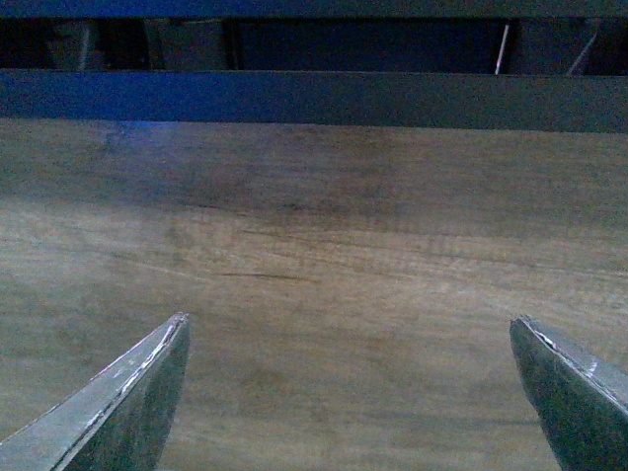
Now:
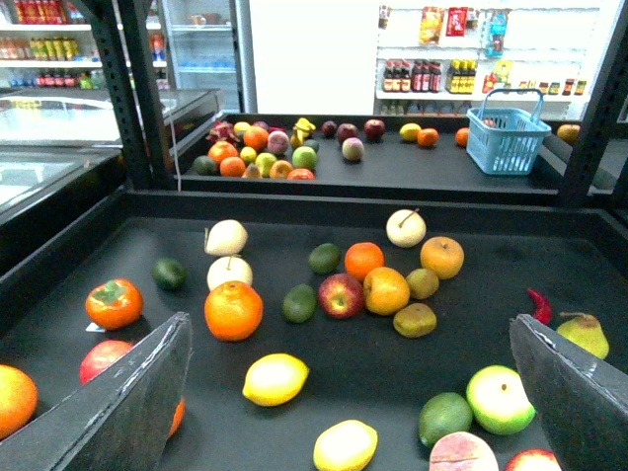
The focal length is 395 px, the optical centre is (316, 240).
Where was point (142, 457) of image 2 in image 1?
on the gripper
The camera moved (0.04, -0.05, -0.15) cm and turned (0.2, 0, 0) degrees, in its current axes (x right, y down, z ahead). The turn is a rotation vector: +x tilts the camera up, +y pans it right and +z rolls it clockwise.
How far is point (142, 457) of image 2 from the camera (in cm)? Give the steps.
Same point in image 1: it moves with the camera, so can't triangulate
Estimated depth: about 7.9 cm
